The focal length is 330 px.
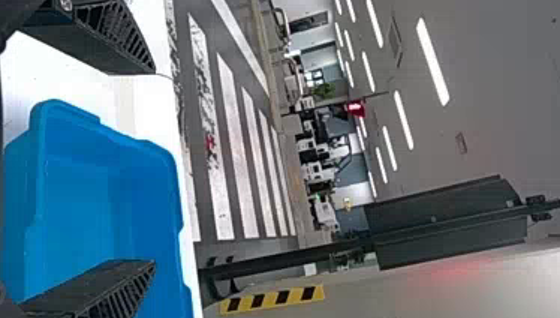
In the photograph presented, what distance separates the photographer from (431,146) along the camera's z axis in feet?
17.609

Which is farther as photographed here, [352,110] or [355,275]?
[352,110]

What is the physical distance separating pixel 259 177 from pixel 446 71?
2.814 meters

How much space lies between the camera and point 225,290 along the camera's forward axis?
254.6cm

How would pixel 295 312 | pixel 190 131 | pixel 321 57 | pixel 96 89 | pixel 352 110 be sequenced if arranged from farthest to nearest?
pixel 321 57 → pixel 352 110 → pixel 190 131 → pixel 295 312 → pixel 96 89

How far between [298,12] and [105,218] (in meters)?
8.311

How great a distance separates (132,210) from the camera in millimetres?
472

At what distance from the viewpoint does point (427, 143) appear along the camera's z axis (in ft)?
18.273

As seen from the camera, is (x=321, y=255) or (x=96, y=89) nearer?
(x=96, y=89)

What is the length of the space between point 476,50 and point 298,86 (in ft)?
16.321

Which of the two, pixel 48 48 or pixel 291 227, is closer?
pixel 48 48

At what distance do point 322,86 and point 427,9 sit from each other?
12.678 ft

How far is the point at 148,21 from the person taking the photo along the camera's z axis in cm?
69.4

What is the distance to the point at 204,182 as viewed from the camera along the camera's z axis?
2709mm

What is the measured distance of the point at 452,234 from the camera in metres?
1.590

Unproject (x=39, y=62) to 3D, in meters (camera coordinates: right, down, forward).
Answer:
(-0.294, -0.118, 0.391)

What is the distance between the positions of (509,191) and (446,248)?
0.408 meters

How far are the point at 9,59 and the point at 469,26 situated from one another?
398.7 centimetres

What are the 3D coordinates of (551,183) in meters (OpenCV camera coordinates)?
(2.205, 0.202, 2.651)

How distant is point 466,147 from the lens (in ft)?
13.394

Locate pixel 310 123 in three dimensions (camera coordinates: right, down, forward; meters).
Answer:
(0.771, -0.886, 8.267)

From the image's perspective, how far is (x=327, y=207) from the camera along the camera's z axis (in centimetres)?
857.3

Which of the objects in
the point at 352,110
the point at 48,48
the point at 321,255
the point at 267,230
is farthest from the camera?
the point at 352,110
